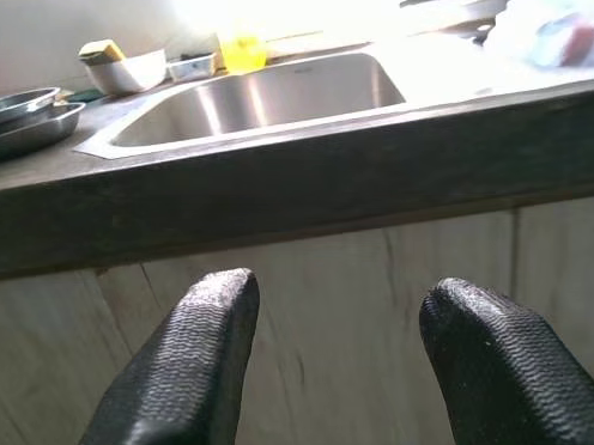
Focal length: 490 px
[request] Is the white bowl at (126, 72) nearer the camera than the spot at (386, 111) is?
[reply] nope
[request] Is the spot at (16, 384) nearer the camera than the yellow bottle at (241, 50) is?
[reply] yep
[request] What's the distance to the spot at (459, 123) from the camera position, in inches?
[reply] 14 in
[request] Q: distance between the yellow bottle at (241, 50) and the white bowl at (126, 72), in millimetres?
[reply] 188 mm
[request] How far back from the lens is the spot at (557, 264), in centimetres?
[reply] 43 cm
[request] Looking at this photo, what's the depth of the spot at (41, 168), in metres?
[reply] 0.46 m
